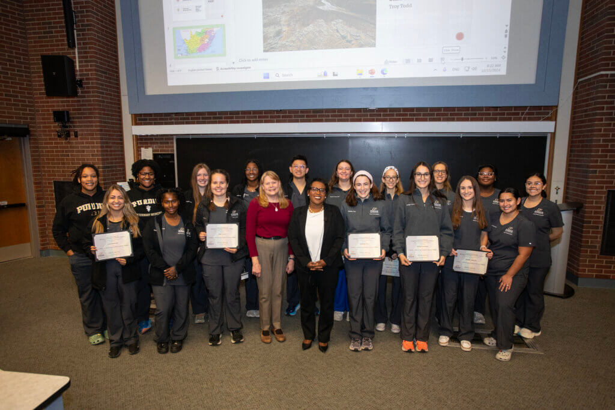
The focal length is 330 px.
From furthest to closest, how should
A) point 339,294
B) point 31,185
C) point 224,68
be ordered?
1. point 31,185
2. point 224,68
3. point 339,294

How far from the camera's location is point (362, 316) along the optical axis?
10.7 ft

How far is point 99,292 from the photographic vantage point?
3211 mm

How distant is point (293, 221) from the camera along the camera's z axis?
3100 millimetres

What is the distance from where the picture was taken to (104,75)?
5.93 meters

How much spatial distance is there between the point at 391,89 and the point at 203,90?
281 centimetres

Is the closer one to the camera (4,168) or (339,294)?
(339,294)

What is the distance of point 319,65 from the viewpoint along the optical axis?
477 centimetres

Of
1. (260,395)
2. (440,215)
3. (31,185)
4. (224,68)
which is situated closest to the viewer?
(260,395)

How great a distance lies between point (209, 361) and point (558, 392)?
2.91 meters

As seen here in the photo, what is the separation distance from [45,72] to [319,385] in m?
6.47

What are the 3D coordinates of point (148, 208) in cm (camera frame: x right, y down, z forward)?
(-168, 4, 354)

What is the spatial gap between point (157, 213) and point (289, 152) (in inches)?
96.2

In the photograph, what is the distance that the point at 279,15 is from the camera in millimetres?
4699

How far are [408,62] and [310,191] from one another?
2718 mm

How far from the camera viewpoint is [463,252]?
3.08m

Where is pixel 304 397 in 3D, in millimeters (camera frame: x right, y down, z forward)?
(-21, 1485, 2576)

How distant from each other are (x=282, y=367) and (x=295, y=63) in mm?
3930

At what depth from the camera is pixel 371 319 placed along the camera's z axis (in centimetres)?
321

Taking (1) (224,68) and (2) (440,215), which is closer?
(2) (440,215)

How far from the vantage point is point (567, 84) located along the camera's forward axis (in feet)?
16.2

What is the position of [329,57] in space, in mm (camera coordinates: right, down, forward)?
(310, -2083, 4734)

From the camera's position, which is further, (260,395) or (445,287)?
(445,287)
